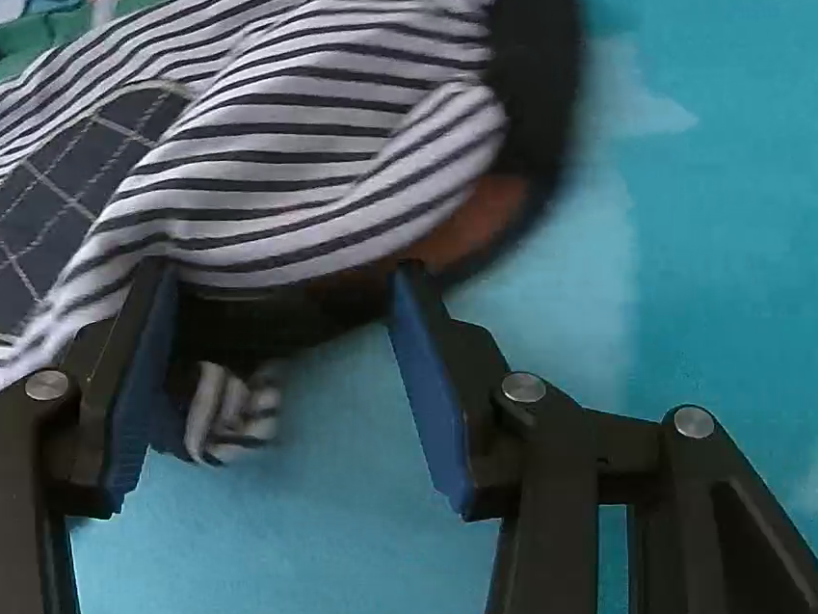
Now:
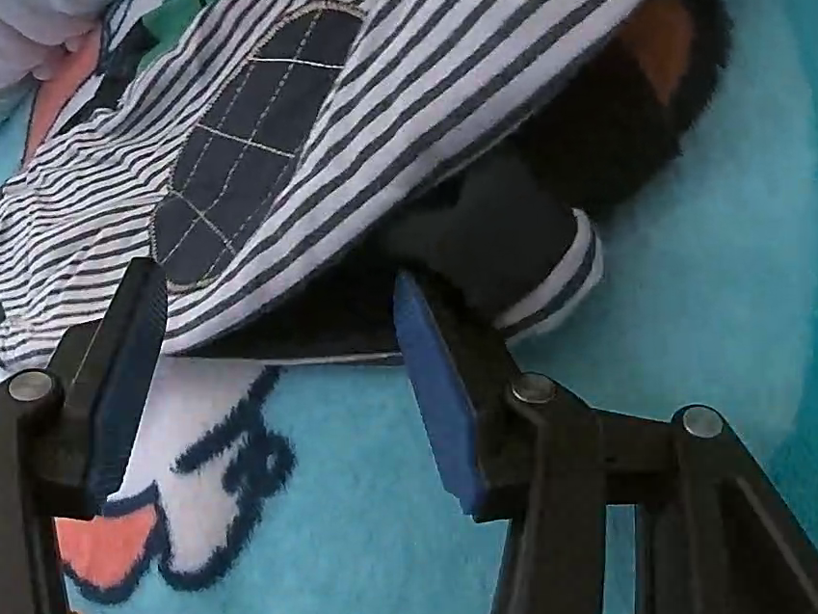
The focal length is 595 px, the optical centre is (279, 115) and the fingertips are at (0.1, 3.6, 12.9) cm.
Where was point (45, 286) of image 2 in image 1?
out of view
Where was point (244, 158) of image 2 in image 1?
[65, 215]
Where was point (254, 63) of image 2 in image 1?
[92, 121]
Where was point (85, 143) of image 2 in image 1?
out of view
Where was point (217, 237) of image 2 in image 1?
[26, 287]
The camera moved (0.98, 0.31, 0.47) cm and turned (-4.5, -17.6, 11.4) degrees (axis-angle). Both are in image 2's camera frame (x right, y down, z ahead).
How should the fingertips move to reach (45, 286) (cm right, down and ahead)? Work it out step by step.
Same point in image 1: out of view, so can't triangulate
Depth ≈ 24.7 cm
Right of the camera ≈ -10.6 cm
Down from the camera ≈ 7.8 cm
Offset = (right, down, depth) - fingertips = (-10.6, 7.8, 24.7) - (0.1, 3.6, 12.9) = (-10.7, 4.2, 11.8) cm
Between the fingers? no
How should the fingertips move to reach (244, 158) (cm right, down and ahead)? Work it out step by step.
Same point in image 1: (65, 215)
Lens distortion: too large to triangulate
Depth ≈ 17.8 cm
Right of the camera = (x - centre x) × depth / focal length = (244 - 279) × 17.8 / 595 = -1.0 cm
Down from the camera = (y - centre y) × depth / focal length = (158 - 115) × 17.8 / 595 = 1.3 cm
Offset = (right, down, depth) - fingertips = (-1.0, 1.3, 17.8) - (0.1, 3.6, 12.9) = (-1.1, -2.3, 4.9) cm
Between the fingers? no
